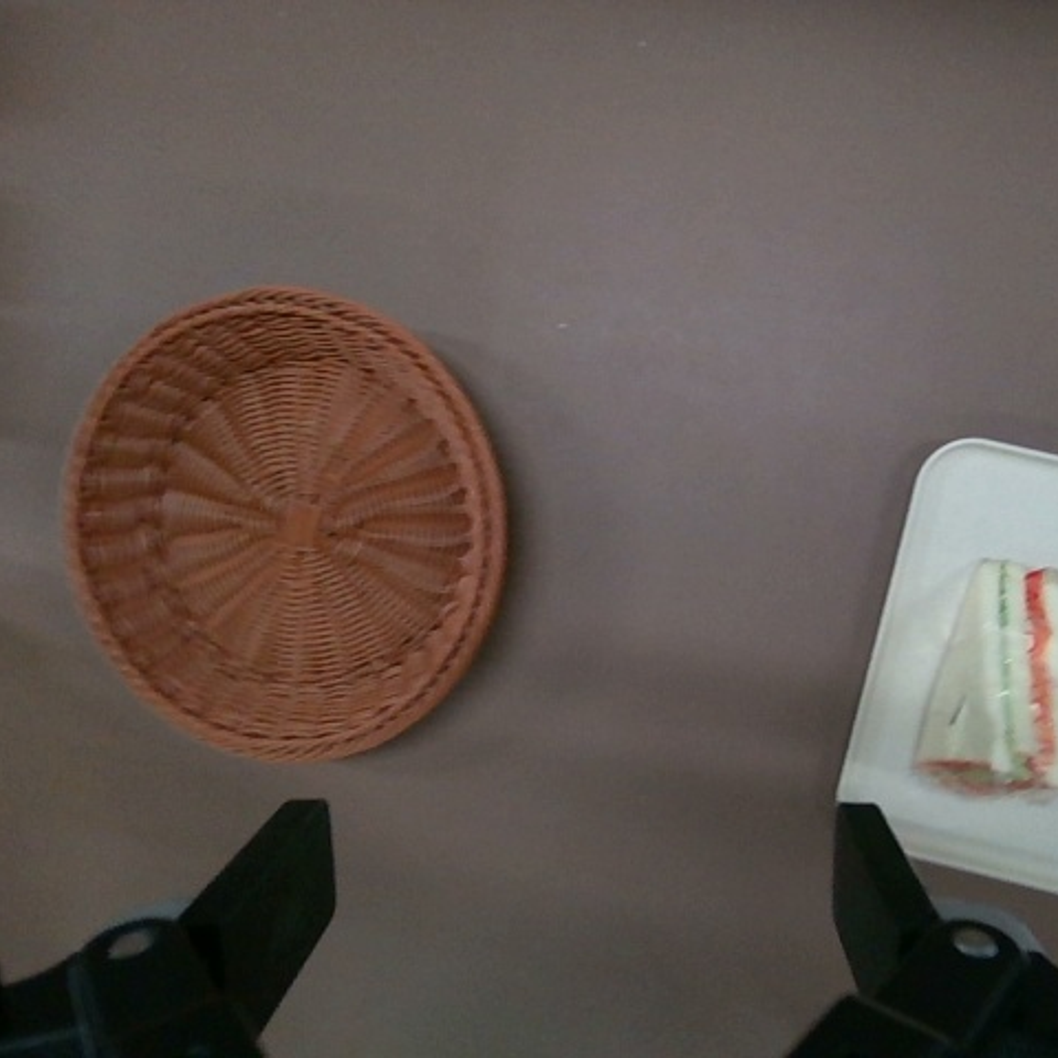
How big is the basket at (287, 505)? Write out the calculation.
Actual size ≈ 28.9 cm
Edge pixels: (286, 289), (286, 759)
Apparent size = 759 - 289 = 470 px
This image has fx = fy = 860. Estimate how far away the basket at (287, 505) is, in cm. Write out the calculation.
Distance from the camera = focal length * actual size / apparent size = 860 * 28.9 / 470 = 52.9 cm
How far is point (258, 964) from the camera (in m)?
0.12
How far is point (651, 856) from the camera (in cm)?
56.8
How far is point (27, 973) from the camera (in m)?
0.63
